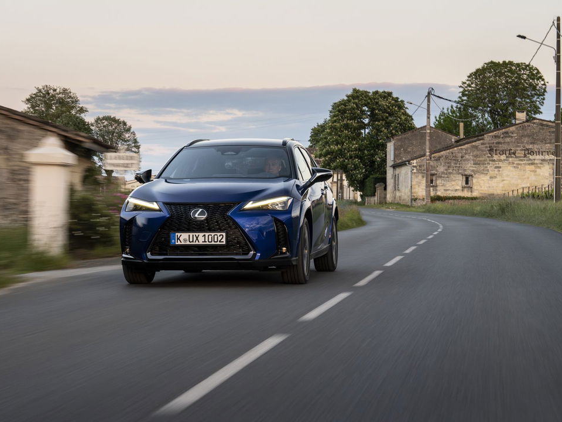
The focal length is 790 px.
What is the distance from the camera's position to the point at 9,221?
55.5ft

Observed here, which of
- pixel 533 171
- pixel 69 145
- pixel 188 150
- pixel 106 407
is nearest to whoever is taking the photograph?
pixel 106 407

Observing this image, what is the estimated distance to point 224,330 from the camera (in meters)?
6.24

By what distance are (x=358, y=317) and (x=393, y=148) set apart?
70.4 meters

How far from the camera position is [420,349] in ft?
18.6

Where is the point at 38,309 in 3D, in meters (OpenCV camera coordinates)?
(-2.27, 0.92, 7.32)

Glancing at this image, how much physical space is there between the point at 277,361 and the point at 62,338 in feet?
5.82

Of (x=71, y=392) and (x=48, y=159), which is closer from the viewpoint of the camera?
(x=71, y=392)

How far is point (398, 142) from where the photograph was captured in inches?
3000

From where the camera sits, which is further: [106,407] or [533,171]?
[533,171]

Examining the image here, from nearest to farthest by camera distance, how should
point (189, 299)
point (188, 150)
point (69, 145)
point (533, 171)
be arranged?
point (189, 299) → point (188, 150) → point (69, 145) → point (533, 171)

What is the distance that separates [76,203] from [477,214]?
35791 millimetres

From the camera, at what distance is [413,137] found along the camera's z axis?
77840mm

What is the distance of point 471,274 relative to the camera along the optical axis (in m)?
11.4

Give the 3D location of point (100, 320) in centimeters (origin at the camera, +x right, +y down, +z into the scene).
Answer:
(-154, 94, 670)

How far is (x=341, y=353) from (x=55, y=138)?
812cm

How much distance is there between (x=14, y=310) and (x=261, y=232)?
2792 mm

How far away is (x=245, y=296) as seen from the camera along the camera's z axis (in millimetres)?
8343

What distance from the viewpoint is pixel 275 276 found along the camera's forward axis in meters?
10.5

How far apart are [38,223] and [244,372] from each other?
7676 mm

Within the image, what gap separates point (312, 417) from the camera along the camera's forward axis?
382 centimetres

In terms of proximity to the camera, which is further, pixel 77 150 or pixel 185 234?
pixel 77 150

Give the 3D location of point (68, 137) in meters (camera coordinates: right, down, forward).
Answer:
(-4.46, -1.54, 16.44)
